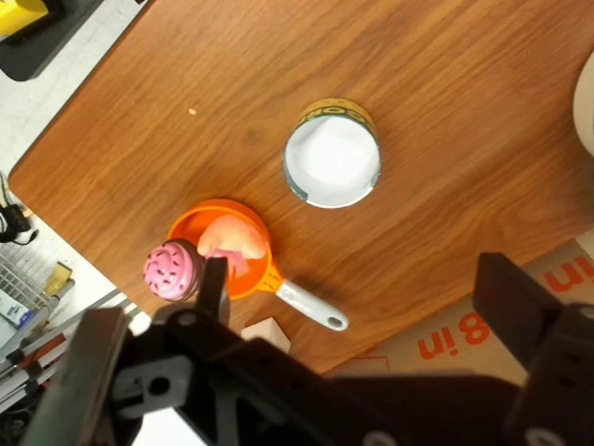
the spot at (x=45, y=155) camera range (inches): 15.1
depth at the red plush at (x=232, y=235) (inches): 13.6
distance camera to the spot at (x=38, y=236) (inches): 52.4
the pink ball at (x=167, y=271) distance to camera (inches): 13.2
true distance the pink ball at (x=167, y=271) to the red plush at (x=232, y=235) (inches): 2.2
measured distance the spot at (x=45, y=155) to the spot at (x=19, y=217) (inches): 42.7
